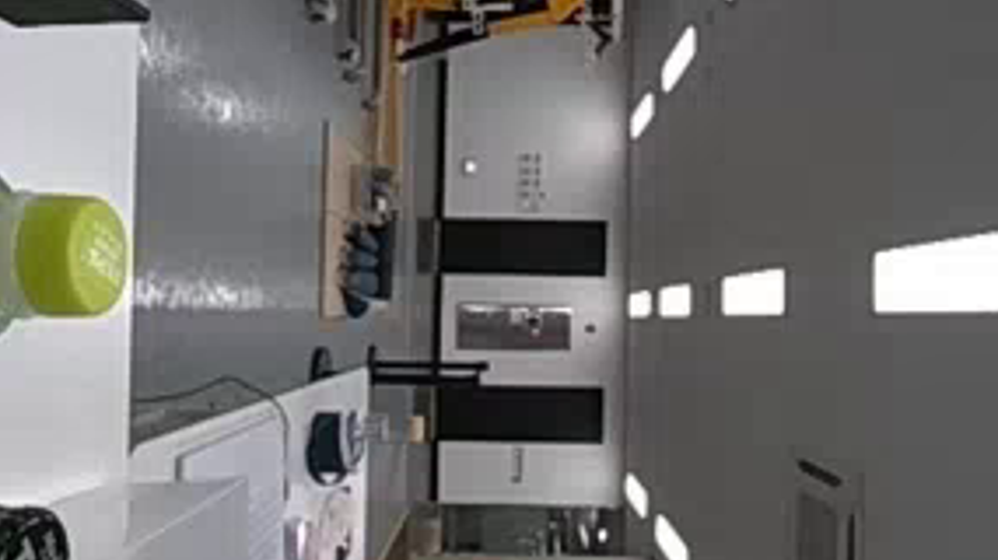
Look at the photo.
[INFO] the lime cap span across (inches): 1.0
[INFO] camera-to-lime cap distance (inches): 6.8
